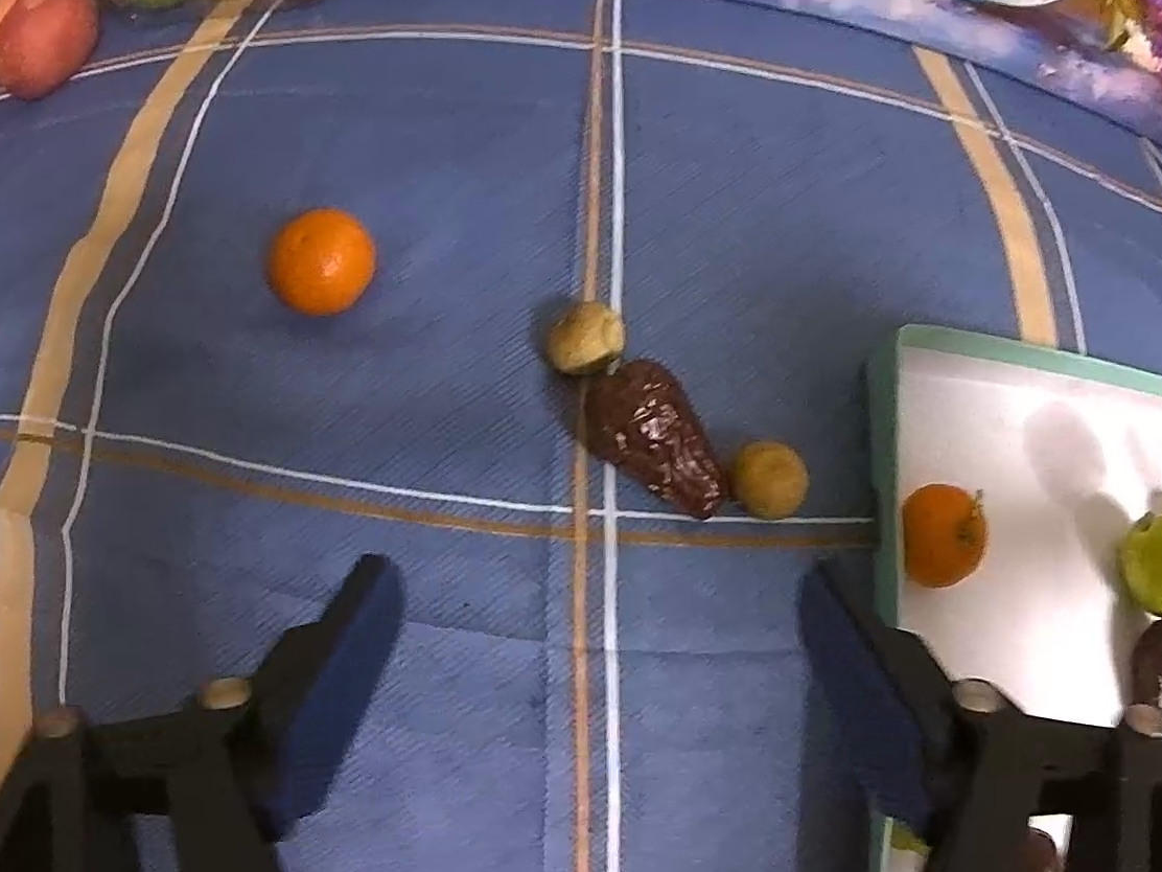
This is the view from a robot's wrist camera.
(1) After a horizontal flip of the picture, which one should I tell a viewer is the leftmost, the small tan fruit seen at (x=586, y=340) or the orange seen at (x=320, y=255)?
Solution: The small tan fruit
(2) Cutting away the image from the bottom up, is the orange seen at (x=320, y=255) gone before the dark brown wrinkled fruit seen at (x=645, y=430)?
Solution: No
(3) If a scanner swept across the photo starting from its left edge, which would it reach first, the orange seen at (x=320, y=255) or the small tan fruit seen at (x=586, y=340)?
Solution: The orange
(4) After rotating the image 180 degrees, would the dark brown wrinkled fruit seen at (x=645, y=430) be shown lower than the orange seen at (x=320, y=255)?
Solution: No
